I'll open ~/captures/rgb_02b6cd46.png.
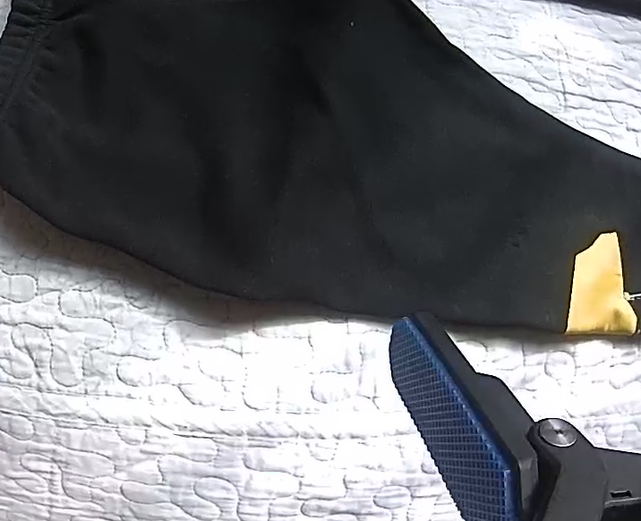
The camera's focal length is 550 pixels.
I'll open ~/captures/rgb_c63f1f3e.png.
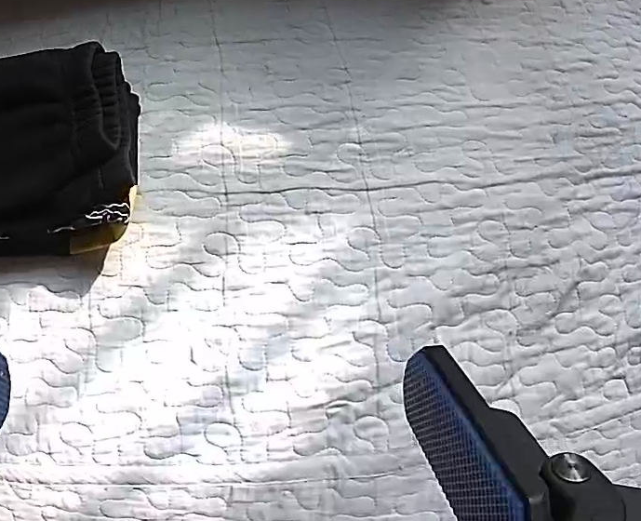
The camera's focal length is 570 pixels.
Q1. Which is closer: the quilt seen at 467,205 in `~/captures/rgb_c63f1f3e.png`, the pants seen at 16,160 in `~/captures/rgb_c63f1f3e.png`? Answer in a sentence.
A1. The pants are closest.

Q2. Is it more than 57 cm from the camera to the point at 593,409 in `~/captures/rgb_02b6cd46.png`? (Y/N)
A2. N

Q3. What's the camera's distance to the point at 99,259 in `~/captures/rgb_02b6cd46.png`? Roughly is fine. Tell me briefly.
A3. Approximately 32 cm.

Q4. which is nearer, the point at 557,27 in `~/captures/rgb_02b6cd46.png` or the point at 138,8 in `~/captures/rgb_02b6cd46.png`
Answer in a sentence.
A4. The point at 138,8 in `~/captures/rgb_02b6cd46.png` is closer.

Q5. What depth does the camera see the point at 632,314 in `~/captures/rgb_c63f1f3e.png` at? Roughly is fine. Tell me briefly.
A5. Approximately 42 cm.

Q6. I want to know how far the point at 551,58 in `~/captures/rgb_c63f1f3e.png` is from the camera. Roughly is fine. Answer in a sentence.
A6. I'd estimate 48 cm.

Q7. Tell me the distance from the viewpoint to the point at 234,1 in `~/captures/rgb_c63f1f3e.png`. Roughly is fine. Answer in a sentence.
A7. I'd estimate 46 cm.

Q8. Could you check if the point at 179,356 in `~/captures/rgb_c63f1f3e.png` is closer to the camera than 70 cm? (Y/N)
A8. Y

